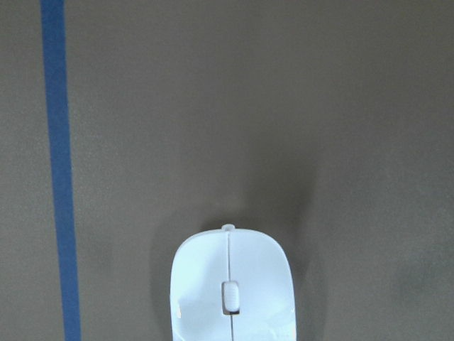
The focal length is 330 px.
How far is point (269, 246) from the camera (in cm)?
14.8
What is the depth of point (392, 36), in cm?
13.3
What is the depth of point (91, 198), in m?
0.167
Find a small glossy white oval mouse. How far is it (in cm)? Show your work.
Location: (232, 283)
Opposite edges: (171, 282), (291, 282)
Size in the image = 291 − 171 = 120 px
Real size ≈ 5.4 cm
Distance from the camera = focal length × real size ÷ size in the image = 330 × 5.4 ÷ 120 = 14.9 cm
